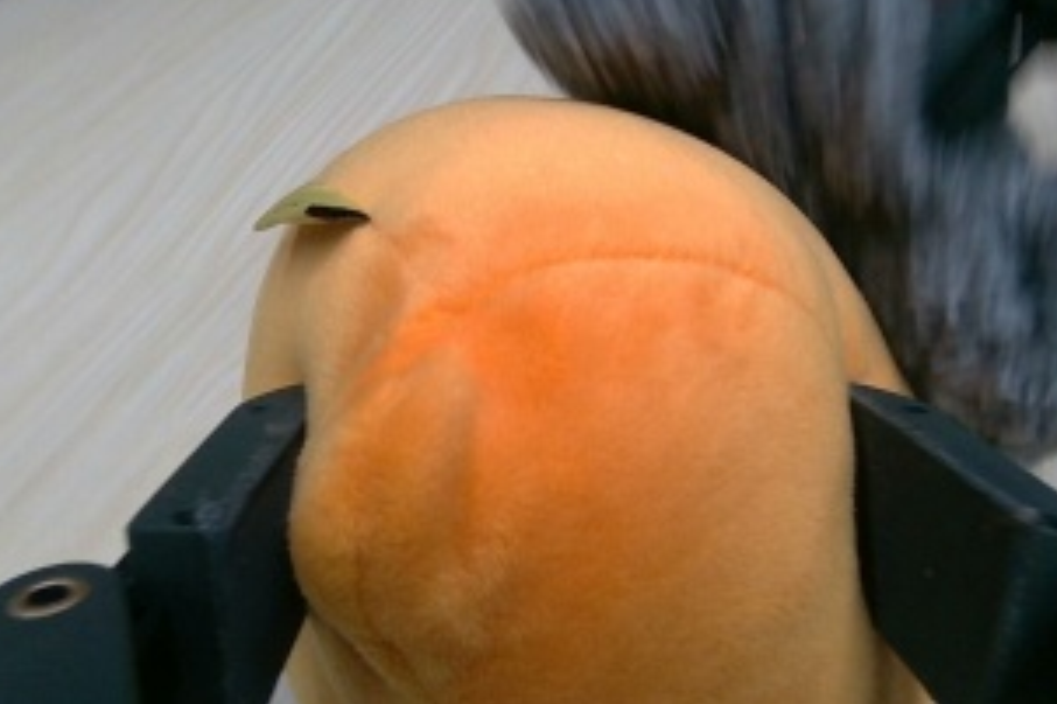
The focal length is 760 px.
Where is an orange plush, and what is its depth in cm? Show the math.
Location: (565, 323)
Endpoints: (300, 483), (848, 435)
Apparent size = sqrt((848 - 300)^2 + (483 - 435)^2) = 550 px
Physical size: about 5.8 cm
Depth = focal length * physical size / apparent size = 760 * 5.8 / 550 = 8.0 cm
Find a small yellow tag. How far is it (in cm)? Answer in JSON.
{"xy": [313, 204], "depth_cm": 9.1}
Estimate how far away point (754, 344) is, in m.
0.08
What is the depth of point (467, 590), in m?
0.07
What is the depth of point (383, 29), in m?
0.39
